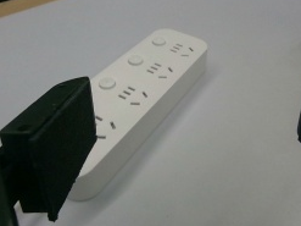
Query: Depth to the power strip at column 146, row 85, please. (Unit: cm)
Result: Maybe 24.2 centimeters.
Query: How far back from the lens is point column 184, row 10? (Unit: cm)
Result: Close to 41.0 centimeters.
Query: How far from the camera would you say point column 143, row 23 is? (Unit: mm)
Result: About 384 millimeters.
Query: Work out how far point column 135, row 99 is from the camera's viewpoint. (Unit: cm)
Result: 23.0 centimeters, roughly.
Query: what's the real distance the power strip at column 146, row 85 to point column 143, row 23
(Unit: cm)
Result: Best guess: 17.7 centimeters.
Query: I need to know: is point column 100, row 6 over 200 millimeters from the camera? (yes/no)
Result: yes
